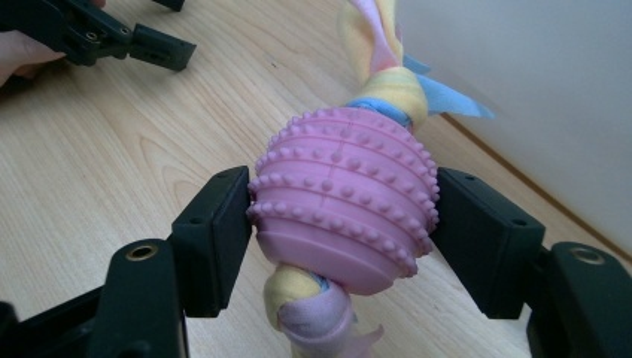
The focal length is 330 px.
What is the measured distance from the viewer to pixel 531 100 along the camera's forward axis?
0.511 feet

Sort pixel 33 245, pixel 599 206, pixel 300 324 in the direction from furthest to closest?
pixel 33 245, pixel 599 206, pixel 300 324

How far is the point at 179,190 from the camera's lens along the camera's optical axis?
204 mm

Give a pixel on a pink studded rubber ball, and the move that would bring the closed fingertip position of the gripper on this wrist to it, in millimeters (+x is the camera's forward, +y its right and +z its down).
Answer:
(346, 196), offset (-37, -2, -2)

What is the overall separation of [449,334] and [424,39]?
0.161 metres

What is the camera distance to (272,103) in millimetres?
231

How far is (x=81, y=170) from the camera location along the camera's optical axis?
21.3 centimetres

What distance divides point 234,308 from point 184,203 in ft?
0.233

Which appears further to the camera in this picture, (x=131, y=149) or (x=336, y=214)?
(x=131, y=149)

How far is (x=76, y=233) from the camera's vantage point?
195mm

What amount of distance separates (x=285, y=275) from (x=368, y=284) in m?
0.021

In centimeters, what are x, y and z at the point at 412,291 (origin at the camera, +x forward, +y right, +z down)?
(17.3, 5.2, 6.1)

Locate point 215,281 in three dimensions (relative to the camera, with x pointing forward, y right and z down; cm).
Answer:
(7.2, -2.2, 2.3)

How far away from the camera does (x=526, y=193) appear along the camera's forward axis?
195 mm

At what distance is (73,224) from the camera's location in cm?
19.7

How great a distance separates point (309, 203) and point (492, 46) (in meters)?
0.135

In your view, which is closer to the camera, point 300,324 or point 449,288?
point 300,324

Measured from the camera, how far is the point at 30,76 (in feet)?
0.802
